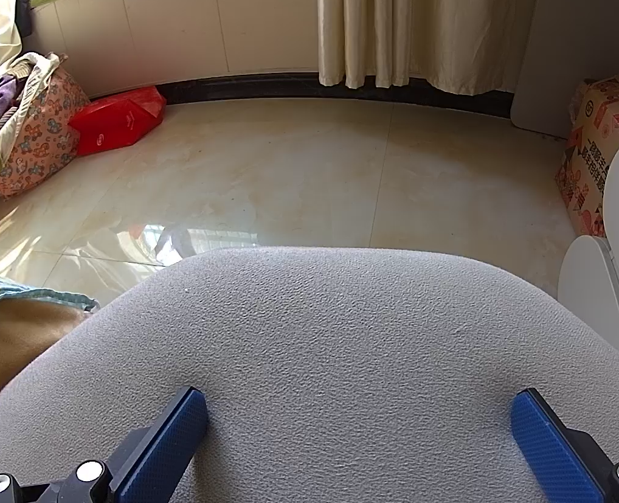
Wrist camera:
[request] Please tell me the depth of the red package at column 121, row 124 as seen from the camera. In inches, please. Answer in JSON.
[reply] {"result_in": 46.4}
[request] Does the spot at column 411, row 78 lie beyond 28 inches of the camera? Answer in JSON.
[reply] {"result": true}
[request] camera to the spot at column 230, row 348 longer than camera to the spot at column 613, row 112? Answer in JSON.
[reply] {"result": false}
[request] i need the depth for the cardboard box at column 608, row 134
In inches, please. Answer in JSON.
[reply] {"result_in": 23.2}
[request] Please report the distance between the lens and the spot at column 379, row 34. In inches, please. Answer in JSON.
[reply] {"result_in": 34.6}
